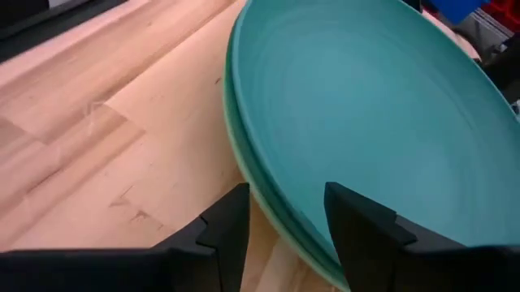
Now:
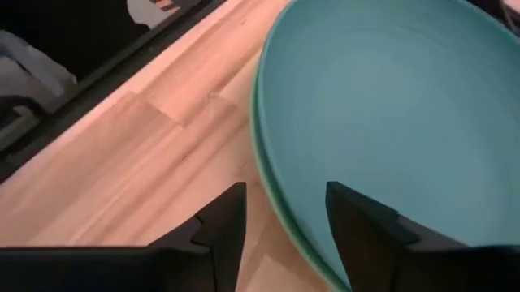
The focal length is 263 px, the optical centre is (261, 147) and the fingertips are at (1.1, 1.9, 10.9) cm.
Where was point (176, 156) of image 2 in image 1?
[28, 179]
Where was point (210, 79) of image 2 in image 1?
[94, 85]
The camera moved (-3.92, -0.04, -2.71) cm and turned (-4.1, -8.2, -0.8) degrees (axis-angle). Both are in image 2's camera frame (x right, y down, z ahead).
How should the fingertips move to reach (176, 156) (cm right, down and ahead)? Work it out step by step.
Match in image 1: (28, 179)
Lens distortion: small
With the camera's turn undone = (28, 179) rotated by (4.1, 8.2, 0.8) degrees = (89, 155)
Parallax in x = 89 − 176 = -87 px
Pixels from centre = 89 − 261 = -172 px
Depth = (focal length × move right − pixels from centre × move ahead) ÷ parallax = (263 × (-3.92) − (-172) × (-2.71)) ÷ (-87) = (-1030.96 − 466.12) ÷ (-87) = -1497.08 ÷ (-87) = 17.2 cm
Right of the camera = (x − centre x) × depth ÷ focal length = (176 − 261) × 17.2 ÷ 263 = -5.6 cm
Down from the camera = (y − centre y) × depth ÷ focal length = (156 − 147) × 17.2 ÷ 263 = 0.6 cm
Offset = (right, down, depth) − fingertips = (-5.6, 0.6, 17.2) − (1.1, 1.9, 10.9) = (-6.7, -1.3, 6.3) cm
Is that point where the fingertips would close? no
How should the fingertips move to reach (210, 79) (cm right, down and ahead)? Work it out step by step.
Match in image 1: (94, 85)
Lens distortion: small
With the camera's turn undone = (94, 85) rotated by (4.1, 8.2, 0.8) degrees = (141, 68)
Parallax in x = 141 − 210 = -69 px
Pixels from centre = 141 − 261 = -120 px
Depth = (focal length × move right − pixels from centre × move ahead) ÷ parallax = (263 × (-3.92) − (-120) × (-2.71)) ÷ (-69) = (-1030.96 − 325.2) ÷ (-69) = -1356.16 ÷ (-69) = 19.7 cm
Right of the camera = (x − centre x) × depth ÷ focal length = (210 − 261) × 19.7 ÷ 263 = -3.8 cm
Down from the camera = (y − centre y) × depth ÷ focal length = (79 − 147) × 19.7 ÷ 263 = -5.1 cm
Offset = (right, down, depth) − fingertips = (-3.8, -5.1, 19.7) − (1.1, 1.9, 10.9) = (-4.9, -7.0, 8.8) cm
Is that point where the fingertips would close? no
